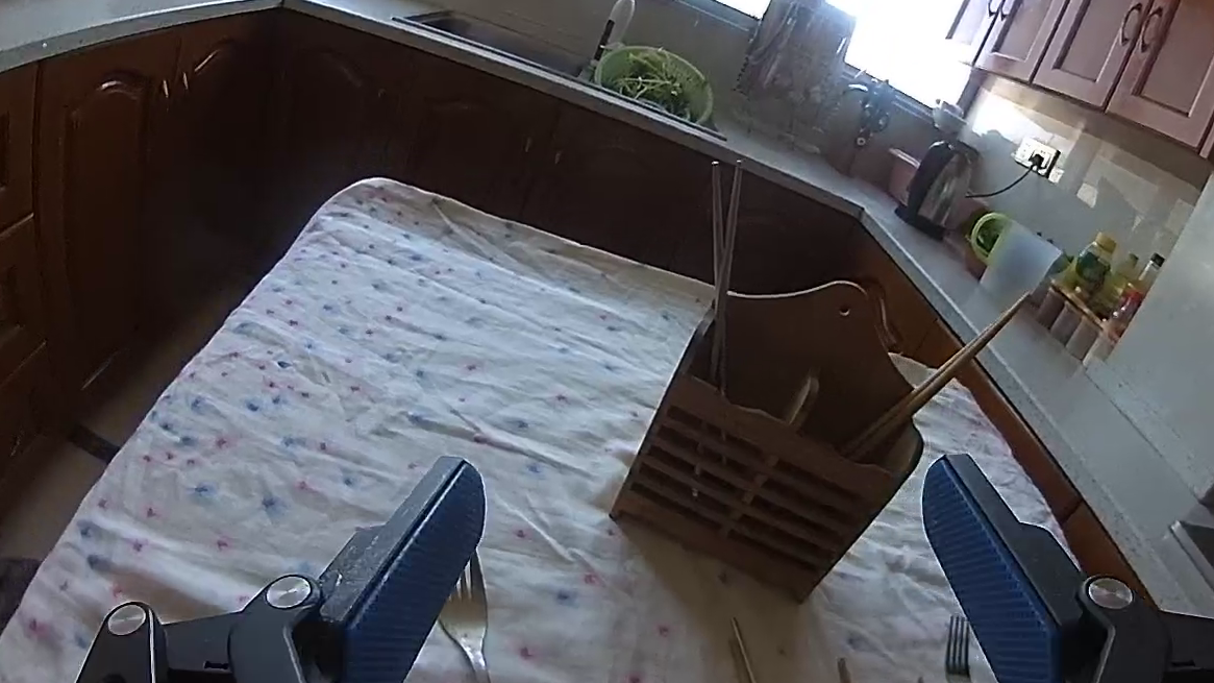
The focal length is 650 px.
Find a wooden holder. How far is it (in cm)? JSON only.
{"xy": [742, 477], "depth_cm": 36.0}
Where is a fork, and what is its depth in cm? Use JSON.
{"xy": [957, 660], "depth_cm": 37.5}
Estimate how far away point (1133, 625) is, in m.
0.059
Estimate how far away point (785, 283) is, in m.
1.511
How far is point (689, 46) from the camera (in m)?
1.765
